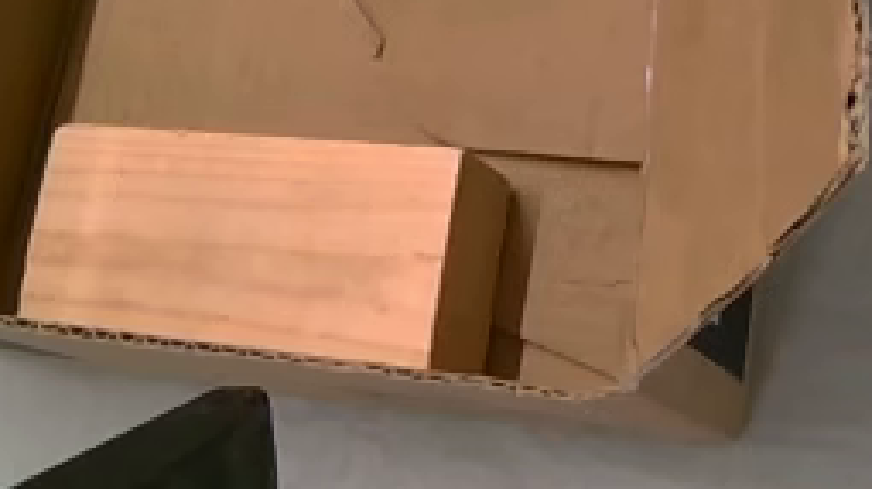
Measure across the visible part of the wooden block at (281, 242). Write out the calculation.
Actual span ≈ 12.6 cm
Edges: (37, 216), (496, 265)
Apparent span = √((496 - 37)² + (265 - 216)²) = 462 px
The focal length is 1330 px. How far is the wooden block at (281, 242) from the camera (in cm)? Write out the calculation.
Depth = focal length · actual span / apparent span = 1330 · 12.6 / 462 = 36.3 cm
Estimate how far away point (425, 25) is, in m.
0.387
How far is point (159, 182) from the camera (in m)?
0.350
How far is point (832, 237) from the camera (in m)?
0.345
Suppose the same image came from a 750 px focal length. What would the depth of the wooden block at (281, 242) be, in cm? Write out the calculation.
Depth = focal length · actual span / apparent span = 750 · 12.6 / 462 = 20.5 cm
